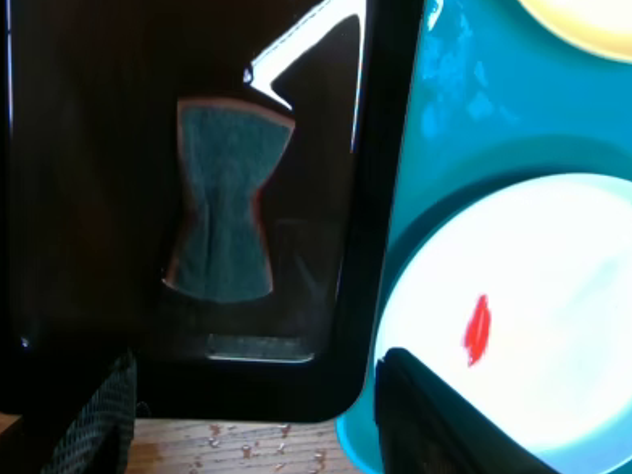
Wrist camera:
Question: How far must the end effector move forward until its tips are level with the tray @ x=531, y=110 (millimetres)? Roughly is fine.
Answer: The tray @ x=531, y=110: 183 mm.

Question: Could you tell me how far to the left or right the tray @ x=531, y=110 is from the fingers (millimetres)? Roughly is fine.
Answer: It comes to 138 mm right.

